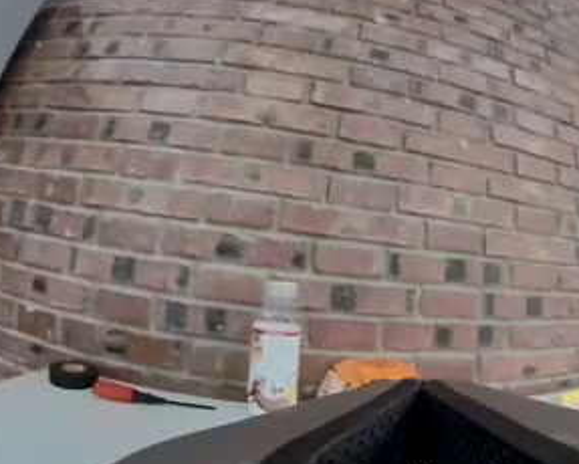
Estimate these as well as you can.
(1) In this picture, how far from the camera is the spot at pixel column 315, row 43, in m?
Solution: ~0.552 m
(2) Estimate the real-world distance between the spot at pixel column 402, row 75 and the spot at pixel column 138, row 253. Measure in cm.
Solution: ~55.9 cm
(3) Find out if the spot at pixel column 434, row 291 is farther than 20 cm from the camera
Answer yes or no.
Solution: Yes
